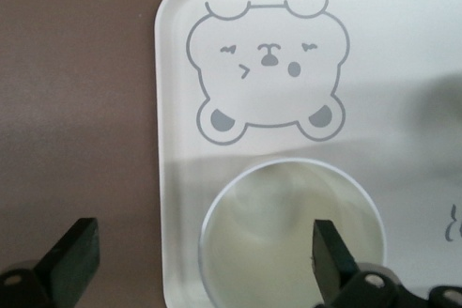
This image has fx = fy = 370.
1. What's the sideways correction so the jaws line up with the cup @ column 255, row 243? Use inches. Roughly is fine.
Right 1 inch.
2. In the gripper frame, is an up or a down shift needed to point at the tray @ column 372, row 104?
The gripper should go up.
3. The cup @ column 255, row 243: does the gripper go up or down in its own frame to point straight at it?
Move the gripper down.
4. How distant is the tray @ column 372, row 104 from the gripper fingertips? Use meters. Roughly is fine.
Approx. 0.14 meters.
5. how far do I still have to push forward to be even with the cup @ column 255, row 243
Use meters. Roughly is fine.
Approx. 0.05 meters.
